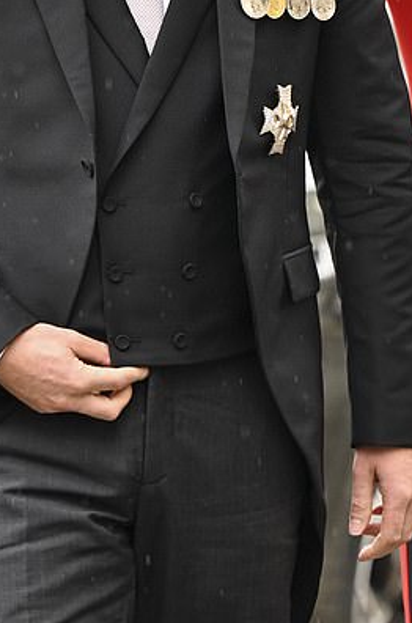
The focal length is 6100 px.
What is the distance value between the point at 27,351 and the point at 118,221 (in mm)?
248

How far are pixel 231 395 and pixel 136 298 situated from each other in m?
0.21

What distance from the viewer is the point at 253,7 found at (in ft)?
24.0

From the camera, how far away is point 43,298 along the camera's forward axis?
725 cm

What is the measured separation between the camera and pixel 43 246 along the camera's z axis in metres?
7.23

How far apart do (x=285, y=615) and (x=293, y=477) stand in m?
0.21

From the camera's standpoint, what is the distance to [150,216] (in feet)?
23.9

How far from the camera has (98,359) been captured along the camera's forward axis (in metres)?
7.18

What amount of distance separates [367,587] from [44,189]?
15.5 ft

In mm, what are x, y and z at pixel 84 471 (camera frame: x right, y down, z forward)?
(-144, 189, 7212)

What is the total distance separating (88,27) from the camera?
23.8ft

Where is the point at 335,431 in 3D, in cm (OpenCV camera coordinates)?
(24, 23, 1148)

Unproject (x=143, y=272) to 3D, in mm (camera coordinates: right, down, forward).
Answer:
(-74, -46, 7277)

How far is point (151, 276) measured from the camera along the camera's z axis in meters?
7.28

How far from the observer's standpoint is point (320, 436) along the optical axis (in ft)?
25.0

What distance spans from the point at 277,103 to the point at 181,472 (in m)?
0.47

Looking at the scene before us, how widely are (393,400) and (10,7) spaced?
0.75 meters

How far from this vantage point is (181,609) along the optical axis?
24.5ft
